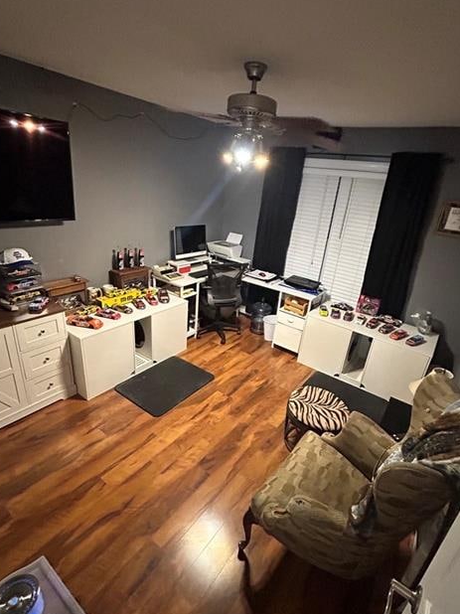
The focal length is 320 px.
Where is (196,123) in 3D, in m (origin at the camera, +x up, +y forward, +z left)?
(1.83, 3.21, 0.33)

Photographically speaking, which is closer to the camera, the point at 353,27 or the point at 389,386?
the point at 353,27

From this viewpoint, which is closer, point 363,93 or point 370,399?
point 363,93

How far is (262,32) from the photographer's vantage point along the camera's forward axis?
119cm

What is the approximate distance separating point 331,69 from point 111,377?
7.93 ft

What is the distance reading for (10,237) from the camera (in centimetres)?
220

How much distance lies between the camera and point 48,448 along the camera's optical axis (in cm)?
201

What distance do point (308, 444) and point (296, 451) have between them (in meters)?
0.08

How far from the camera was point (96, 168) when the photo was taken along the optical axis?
2.55 metres

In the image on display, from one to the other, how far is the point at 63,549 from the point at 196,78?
2.55m

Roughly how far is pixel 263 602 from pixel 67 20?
2.54 metres

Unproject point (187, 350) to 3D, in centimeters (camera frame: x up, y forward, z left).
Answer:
(-44, 320, 42)

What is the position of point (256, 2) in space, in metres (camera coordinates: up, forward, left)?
(0.95, 1.00, -0.09)

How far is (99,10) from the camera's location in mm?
1174

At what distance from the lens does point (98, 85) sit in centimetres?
233

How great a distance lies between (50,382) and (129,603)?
147 centimetres

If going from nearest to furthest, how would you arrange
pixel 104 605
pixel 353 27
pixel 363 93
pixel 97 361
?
pixel 353 27
pixel 104 605
pixel 363 93
pixel 97 361

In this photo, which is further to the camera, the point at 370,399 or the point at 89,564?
the point at 370,399

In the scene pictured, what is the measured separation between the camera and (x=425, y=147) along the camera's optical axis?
2.38 meters

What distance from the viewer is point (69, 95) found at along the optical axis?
2222mm

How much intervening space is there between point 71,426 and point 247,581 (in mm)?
1457

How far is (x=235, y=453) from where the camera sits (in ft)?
6.78

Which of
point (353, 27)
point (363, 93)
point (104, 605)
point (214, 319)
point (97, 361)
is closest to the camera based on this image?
point (353, 27)
